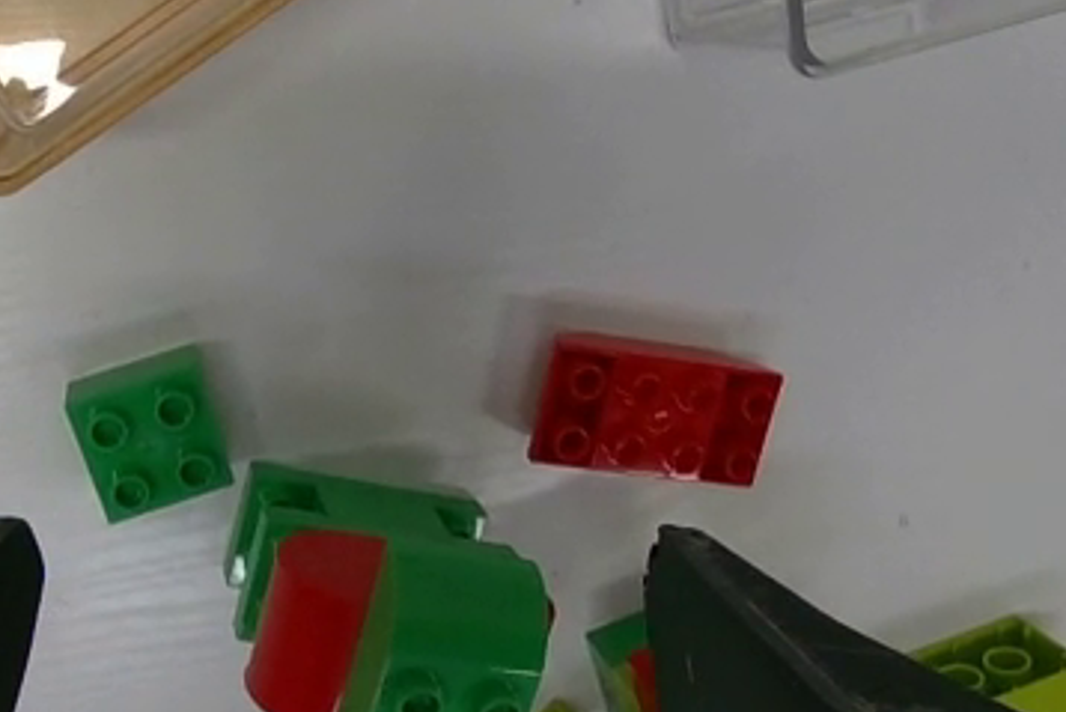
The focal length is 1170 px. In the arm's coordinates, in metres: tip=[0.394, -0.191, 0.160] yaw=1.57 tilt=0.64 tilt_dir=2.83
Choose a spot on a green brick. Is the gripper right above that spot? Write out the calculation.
Green brick: at (141, 418)
Going straight down, the gripper lands at: (218, 328)
Error right in the picture ≈ -0.020 m
Error up in the picture ≈ -0.016 m
Picture right, in the arm's axes = (cos(yaw), sin(yaw)) = (cos(1.57), sin(1.57)) = (0.001, 1.000)
Picture up, in the arm's axes = (-sin(yaw), cos(yaw)) = (-1.000, 0.001)
Move = error right · picture right + error up · picture up = -0.020 · (0.001, 1.000) + (-0.016) · (-1.000, 0.001) = (0.016, -0.020) m
Goal = tip + move = (0.394, -0.191) + (0.016, -0.020) = (0.410, -0.211) m
Length of the move = √(0.016² + (-0.020)²) = 0.026 m
Lined up (within 0.02 m)? 0.026 ≥ 0.02, so no
